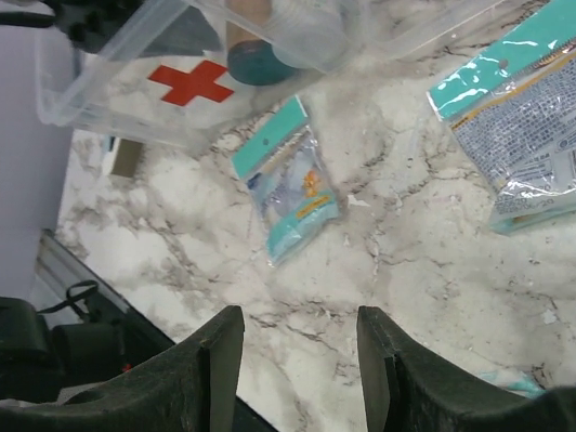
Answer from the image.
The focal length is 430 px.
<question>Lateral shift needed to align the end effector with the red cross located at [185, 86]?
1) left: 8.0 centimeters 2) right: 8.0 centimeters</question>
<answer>1)</answer>
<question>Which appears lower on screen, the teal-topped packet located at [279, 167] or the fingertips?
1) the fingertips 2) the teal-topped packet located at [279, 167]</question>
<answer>1)</answer>
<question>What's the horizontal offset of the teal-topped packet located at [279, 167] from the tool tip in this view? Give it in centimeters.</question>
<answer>left: 1.8 centimeters</answer>
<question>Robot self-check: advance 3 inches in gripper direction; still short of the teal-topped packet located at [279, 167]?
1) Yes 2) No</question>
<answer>1)</answer>
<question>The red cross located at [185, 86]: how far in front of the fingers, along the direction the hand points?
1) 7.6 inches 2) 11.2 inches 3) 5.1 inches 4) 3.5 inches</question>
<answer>1)</answer>
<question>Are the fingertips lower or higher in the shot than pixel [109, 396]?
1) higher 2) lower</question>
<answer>1)</answer>
